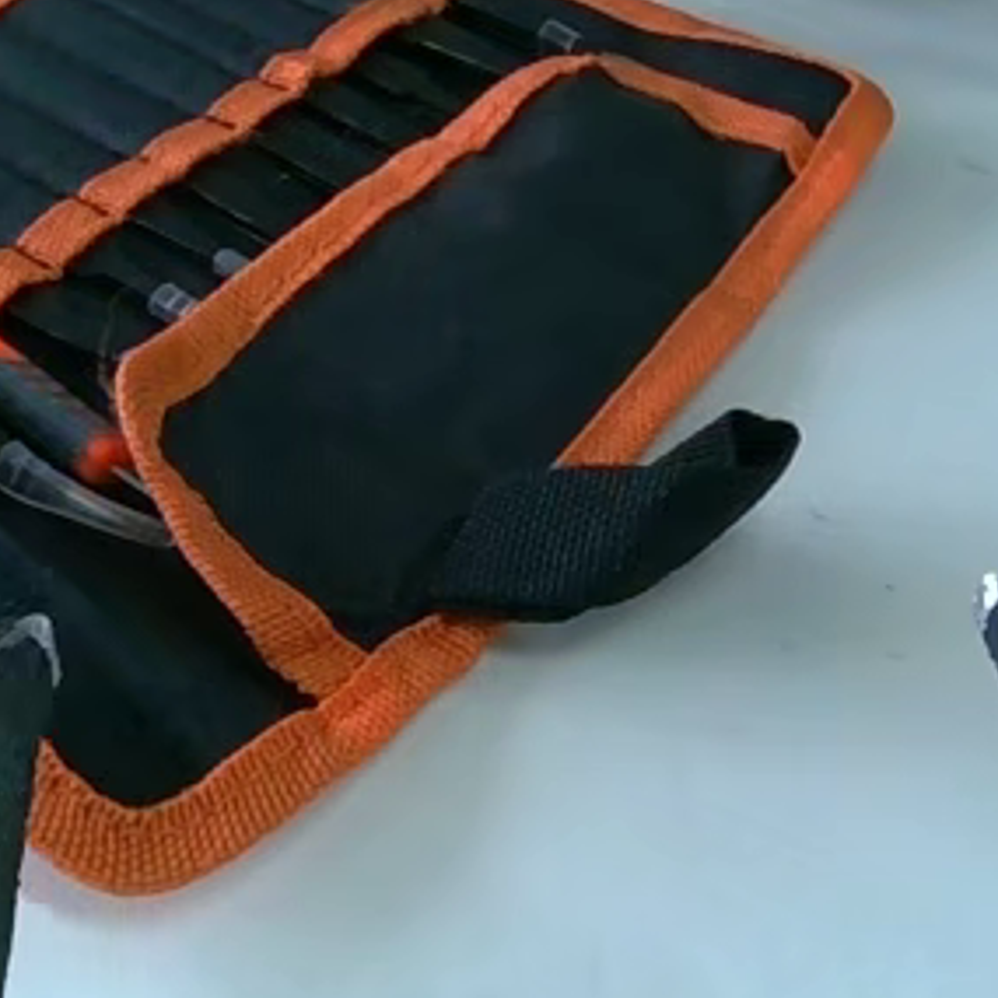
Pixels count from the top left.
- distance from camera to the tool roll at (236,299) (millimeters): 222
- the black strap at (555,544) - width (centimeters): 2
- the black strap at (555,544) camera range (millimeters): 192
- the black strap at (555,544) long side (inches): 2
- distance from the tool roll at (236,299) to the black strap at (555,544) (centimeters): 7
